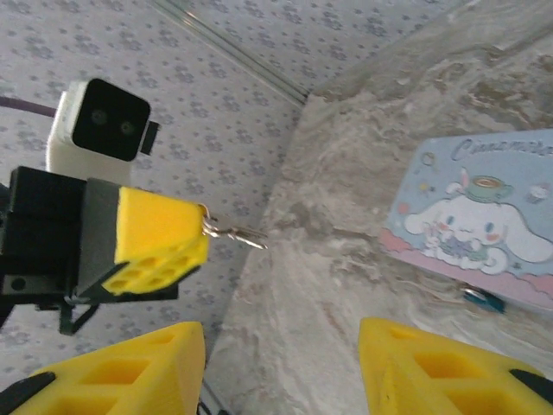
Operator: Left or right: which way must the jaws travel to line up with the pale blue cartoon-printed tin box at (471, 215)? Tell me briefly.
Robot: Going by the photo, right.
Operator: If the gripper moves 0.14 metres in the direction it points, is it still short of the pale blue cartoon-printed tin box, or not? Write 1 for yes and 0 for no.
Robot: 1
